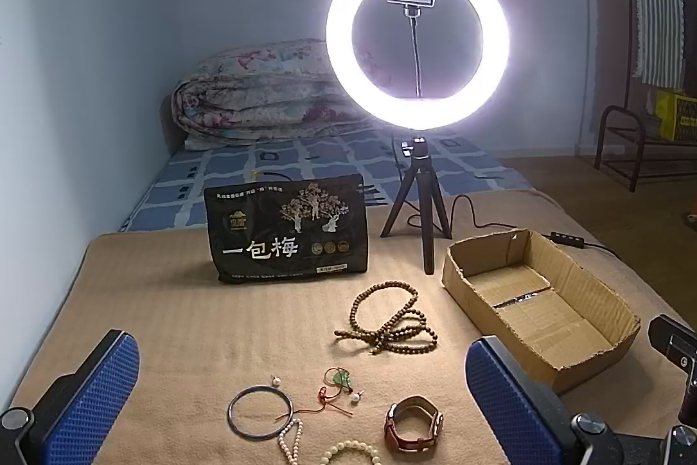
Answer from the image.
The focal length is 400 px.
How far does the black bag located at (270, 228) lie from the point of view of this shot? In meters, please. 0.58m
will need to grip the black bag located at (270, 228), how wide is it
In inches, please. 6in
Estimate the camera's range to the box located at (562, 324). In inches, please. 17in
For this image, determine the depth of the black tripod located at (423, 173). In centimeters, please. 58cm
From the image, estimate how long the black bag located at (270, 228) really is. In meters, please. 0.23m
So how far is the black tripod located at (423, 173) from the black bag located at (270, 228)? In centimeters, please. 25cm
